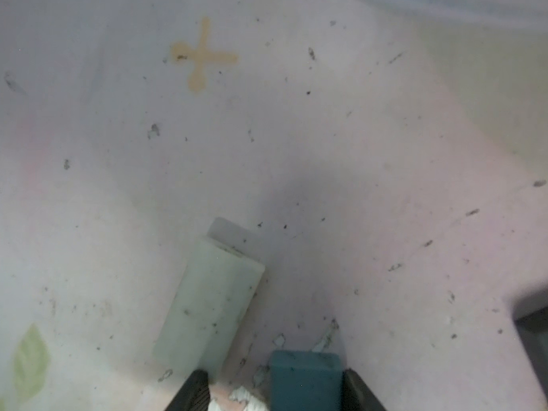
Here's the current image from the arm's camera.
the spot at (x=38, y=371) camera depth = 0.11 m.
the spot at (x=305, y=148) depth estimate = 0.09 m.
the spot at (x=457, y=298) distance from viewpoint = 0.09 m.
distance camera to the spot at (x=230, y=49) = 0.10 m.
